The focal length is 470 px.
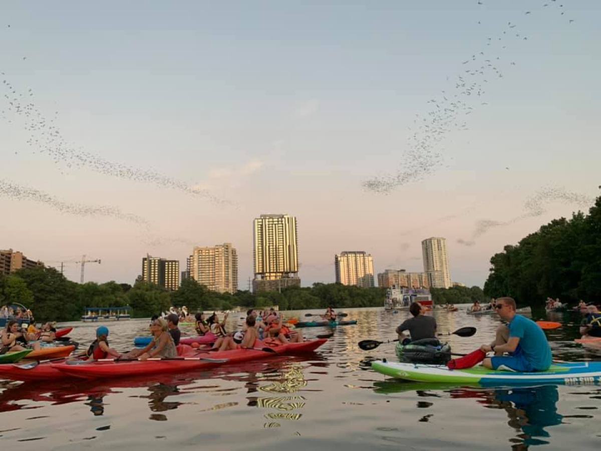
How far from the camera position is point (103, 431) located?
7.39 meters

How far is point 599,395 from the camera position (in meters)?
8.62

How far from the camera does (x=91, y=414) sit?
8.75 m

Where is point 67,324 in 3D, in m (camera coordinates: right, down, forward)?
(-35.32, 15.10, 71.19)

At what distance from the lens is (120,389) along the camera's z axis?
1120cm

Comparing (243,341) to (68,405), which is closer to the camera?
(68,405)

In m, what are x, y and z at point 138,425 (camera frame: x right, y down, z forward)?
(-2.64, 3.26, 7.65)

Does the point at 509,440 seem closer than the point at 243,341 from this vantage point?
Yes

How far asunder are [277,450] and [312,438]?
687 millimetres

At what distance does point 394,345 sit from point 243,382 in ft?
33.8

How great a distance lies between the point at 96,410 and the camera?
9.02 m

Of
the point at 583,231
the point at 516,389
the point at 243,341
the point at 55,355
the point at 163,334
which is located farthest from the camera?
the point at 583,231

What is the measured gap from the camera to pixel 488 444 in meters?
6.01

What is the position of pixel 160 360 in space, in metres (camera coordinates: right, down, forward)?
(-3.98, 3.81, 13.29)

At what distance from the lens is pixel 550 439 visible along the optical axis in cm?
613

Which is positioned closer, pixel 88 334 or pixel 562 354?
pixel 562 354

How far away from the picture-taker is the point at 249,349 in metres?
16.0

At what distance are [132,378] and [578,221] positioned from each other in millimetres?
63557

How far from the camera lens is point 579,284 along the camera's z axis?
5459 centimetres

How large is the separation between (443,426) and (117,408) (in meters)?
6.10

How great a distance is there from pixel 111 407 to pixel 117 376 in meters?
3.48

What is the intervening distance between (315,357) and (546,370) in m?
9.00

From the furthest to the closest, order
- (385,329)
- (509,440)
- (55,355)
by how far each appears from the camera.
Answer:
1. (385,329)
2. (55,355)
3. (509,440)
